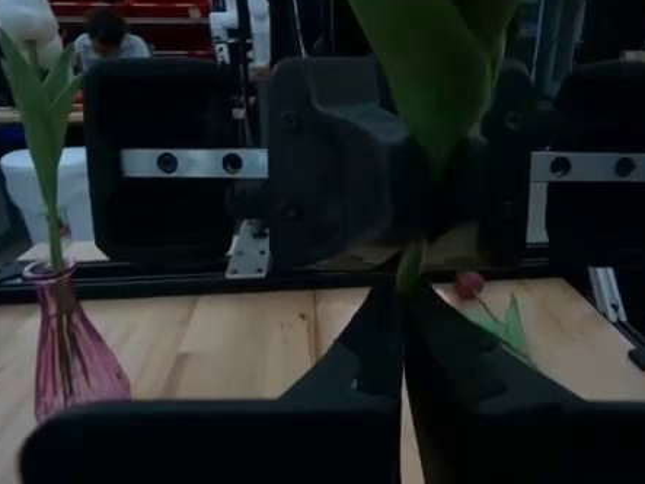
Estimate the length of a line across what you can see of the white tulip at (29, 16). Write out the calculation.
Physical size: about 3.4 cm
Opposite edges: (10, 36), (46, 0)
Size in pixels = sqrt((46 - 10)^2 + (36 - 0)^2) = 51 px
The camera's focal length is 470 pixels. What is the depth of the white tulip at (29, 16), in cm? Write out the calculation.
Distance from the camera = focal length * physical size / size in pixels = 470 * 3.4 / 51 = 31.3 cm
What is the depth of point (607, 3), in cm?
51.8
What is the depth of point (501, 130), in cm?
13.2
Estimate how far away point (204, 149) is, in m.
0.152
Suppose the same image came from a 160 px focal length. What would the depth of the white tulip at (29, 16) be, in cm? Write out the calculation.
Distance from the camera = focal length * physical size / size in pixels = 160 * 3.4 / 51 = 10.7 cm
